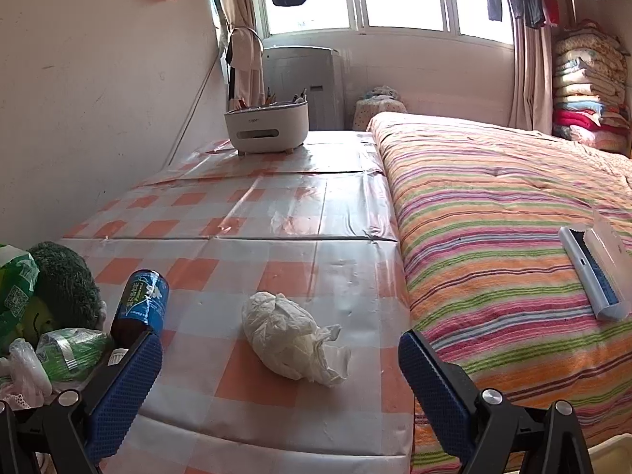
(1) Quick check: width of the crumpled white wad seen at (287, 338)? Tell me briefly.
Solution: 1.8 inches
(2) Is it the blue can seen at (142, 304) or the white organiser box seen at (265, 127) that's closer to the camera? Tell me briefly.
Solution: Going with the blue can.
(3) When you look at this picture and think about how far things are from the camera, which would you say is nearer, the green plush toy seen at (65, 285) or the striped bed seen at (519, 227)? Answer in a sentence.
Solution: The green plush toy is closer to the camera.
